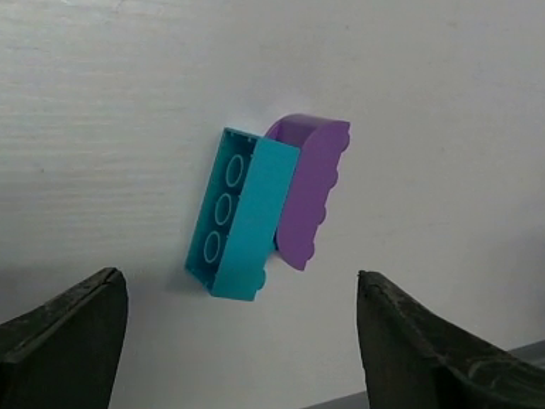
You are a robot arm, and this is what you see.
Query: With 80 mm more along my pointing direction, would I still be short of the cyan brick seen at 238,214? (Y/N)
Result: N.
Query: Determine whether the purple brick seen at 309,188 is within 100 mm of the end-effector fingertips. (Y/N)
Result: Y.
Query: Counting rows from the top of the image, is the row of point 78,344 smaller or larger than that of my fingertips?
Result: Larger.
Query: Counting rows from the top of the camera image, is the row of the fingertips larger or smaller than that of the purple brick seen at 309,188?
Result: Larger.
